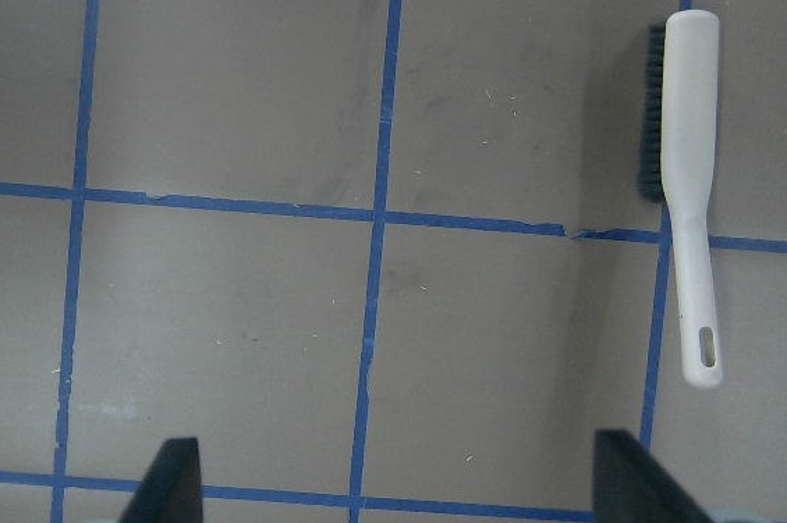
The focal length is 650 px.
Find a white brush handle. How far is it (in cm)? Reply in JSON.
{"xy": [692, 29], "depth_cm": 47.2}
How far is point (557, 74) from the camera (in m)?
0.523
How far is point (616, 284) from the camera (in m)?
0.531
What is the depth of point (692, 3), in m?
0.521
